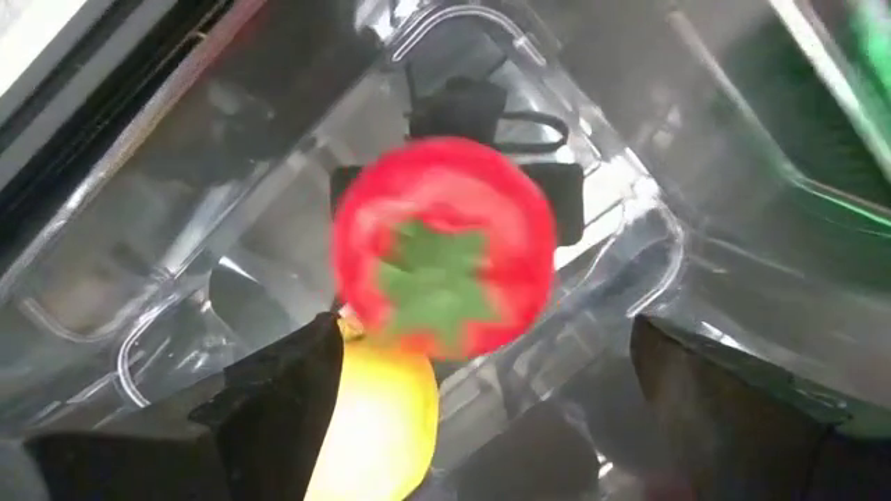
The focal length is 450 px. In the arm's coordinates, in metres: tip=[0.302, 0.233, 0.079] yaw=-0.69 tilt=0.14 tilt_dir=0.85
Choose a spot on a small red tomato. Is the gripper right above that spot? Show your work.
Small red tomato: pixel (444, 262)
Where the gripper would land: (486, 316)
Error right in the picture ≈ -0.011 m
Error up in the picture ≈ 0.015 m
Picture right, in the arm's axes = (cos(yaw), sin(yaw)) = (cos(-0.69), sin(-0.69)) = (0.771, -0.637)
Picture up, in the arm's axes = (-sin(yaw), cos(yaw)) = (0.637, 0.771)
Move = error right × picture right + error up × picture up = -0.011 × (0.771, -0.637) + 0.015 × (0.637, 0.771) = (0.001, 0.019) m
Goal = tip + move = (0.302, 0.233) + (0.001, 0.019) = (0.303, 0.252) m
Length of the move = √(0.001² + 0.019²) = 0.019 m
Lined up (within 0.02 m)? 0.019 < 0.02, so yes
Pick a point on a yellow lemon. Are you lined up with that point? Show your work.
Yellow lemon: pixel (379, 426)
Where the gripper would land: (486, 316)
Error right in the picture ≈ -0.032 m
Error up in the picture ≈ -0.042 m
Picture right, in the arm's axes = (cos(yaw), sin(yaw)) = (cos(-0.69), sin(-0.69)) = (0.771, -0.637)
Picture up, in the arm's axes = (-sin(yaw), cos(yaw)) = (0.637, 0.771)
Move = error right × picture right + error up × picture up = -0.032 × (0.771, -0.637) + (-0.042) × (0.637, 0.771) = (-0.051, -0.012) m
Goal = tip + move = (0.302, 0.233) + (-0.051, -0.012) = (0.251, 0.221) m
Length of the move = √((-0.051)² + (-0.012)²) = 0.052 m
Lined up (within 0.02 m)? 0.052 ≥ 0.02, so no
